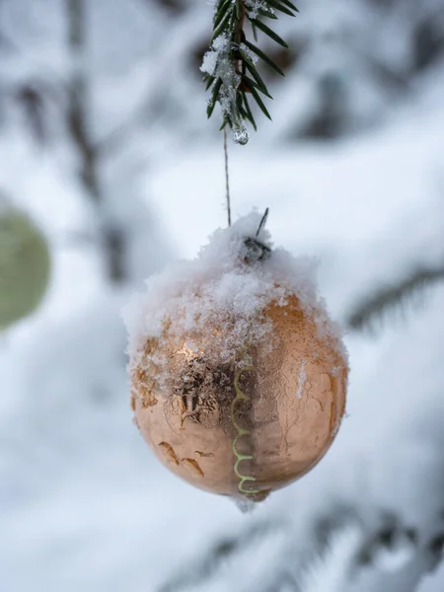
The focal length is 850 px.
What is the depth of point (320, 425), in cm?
24.1
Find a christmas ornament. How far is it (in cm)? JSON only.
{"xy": [237, 367], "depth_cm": 23.0}
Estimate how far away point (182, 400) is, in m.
0.233
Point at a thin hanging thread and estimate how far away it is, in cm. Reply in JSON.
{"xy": [227, 179], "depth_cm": 22.6}
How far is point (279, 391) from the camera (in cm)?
23.1
